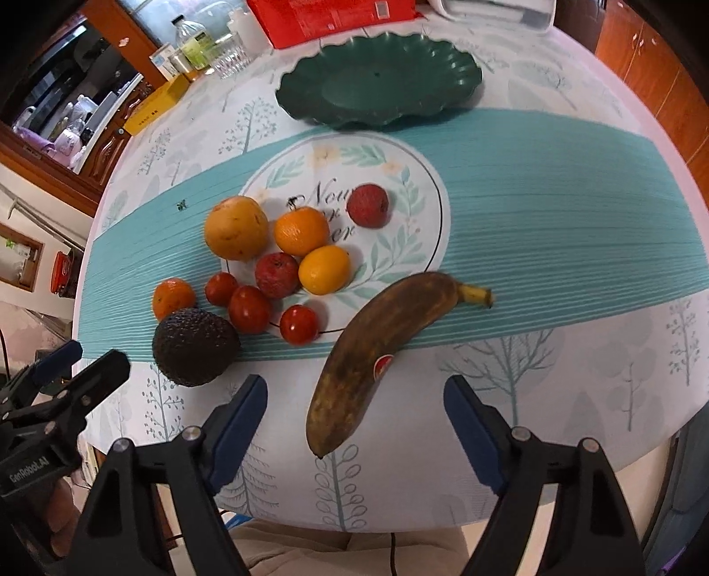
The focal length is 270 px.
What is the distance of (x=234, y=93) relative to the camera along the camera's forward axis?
31.4cm

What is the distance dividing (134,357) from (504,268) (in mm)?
385

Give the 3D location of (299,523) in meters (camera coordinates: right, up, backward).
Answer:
(-0.045, -0.177, -0.163)

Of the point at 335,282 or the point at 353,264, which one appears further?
the point at 353,264

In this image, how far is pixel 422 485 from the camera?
0.505ft

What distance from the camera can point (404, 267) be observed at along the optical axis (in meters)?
0.191

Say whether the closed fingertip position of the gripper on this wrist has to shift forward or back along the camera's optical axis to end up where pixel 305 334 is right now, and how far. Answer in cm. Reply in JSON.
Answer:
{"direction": "forward", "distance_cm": 4.8}

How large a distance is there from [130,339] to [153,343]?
151 millimetres

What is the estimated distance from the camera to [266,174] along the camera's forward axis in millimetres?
242

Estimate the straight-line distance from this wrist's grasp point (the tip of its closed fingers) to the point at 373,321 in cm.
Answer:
3.8

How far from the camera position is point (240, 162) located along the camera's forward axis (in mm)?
257

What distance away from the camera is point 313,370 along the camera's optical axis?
0.620ft

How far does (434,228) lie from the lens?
0.192 m

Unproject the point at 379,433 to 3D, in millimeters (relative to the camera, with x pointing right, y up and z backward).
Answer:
(17, -88, -169)

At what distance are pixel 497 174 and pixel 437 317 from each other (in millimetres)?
143

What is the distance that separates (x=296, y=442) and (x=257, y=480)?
5.6 centimetres

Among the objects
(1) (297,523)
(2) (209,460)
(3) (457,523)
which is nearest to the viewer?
(2) (209,460)

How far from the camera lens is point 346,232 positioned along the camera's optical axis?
20.6cm

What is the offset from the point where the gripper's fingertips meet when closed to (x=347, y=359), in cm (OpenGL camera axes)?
(-0.6, 0.5, -2.4)

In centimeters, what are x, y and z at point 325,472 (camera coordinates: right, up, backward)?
(-2.2, -12.2, -17.0)

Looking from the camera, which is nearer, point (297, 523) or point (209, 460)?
point (209, 460)

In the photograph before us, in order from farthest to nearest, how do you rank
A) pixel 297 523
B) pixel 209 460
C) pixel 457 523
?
pixel 297 523 > pixel 457 523 > pixel 209 460

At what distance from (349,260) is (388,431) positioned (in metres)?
0.119

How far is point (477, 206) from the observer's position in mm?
189

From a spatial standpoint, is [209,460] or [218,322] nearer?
[209,460]

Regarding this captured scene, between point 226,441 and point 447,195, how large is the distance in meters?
0.214

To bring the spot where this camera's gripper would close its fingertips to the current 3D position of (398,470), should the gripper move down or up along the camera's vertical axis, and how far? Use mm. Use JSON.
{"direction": "down", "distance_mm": 78}
